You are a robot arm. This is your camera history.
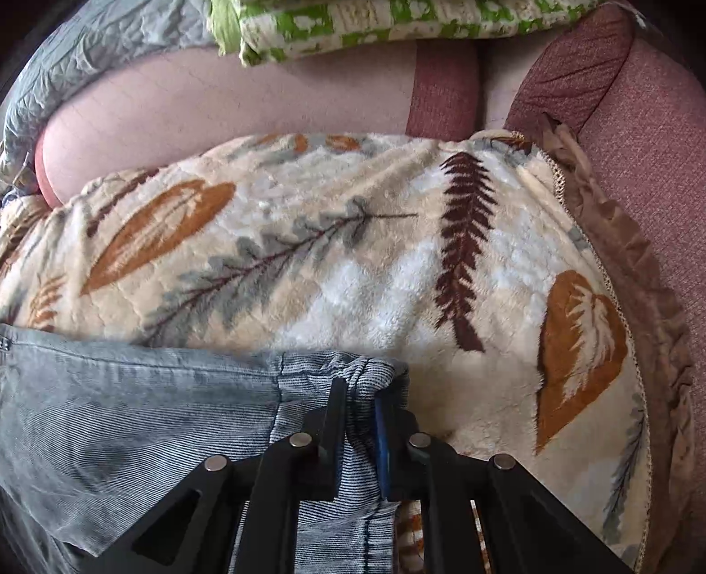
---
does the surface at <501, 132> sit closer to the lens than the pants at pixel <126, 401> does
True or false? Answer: false
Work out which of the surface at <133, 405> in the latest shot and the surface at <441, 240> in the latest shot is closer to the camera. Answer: the surface at <133, 405> in the latest shot
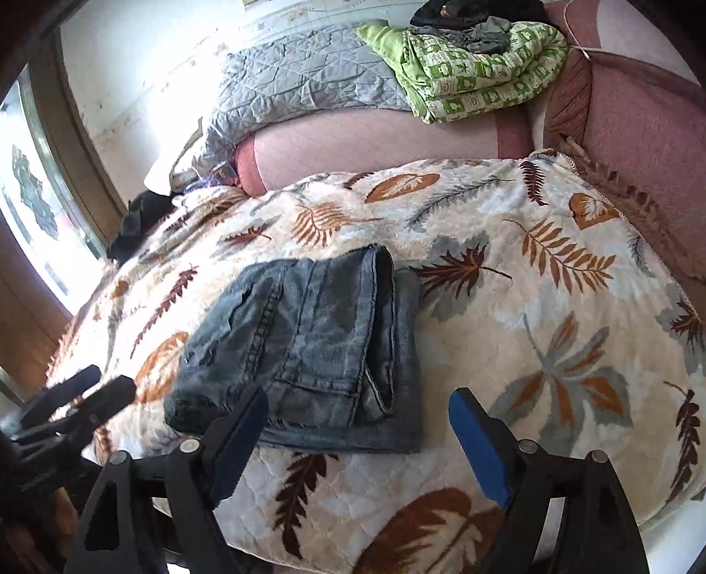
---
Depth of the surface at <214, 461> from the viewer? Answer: approx. 5.8 cm
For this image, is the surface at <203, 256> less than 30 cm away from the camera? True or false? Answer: false
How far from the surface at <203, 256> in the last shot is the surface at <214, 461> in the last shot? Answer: approx. 54.1 cm
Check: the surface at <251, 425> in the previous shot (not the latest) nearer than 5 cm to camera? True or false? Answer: false
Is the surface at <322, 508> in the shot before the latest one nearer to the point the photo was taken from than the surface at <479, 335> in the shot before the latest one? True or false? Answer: true
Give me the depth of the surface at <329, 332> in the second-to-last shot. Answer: approx. 14.6 cm
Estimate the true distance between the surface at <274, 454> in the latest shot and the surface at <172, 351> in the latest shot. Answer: approx. 23.3 cm
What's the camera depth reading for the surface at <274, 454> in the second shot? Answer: approx. 19.6 cm
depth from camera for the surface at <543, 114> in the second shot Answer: approx. 46.5 cm
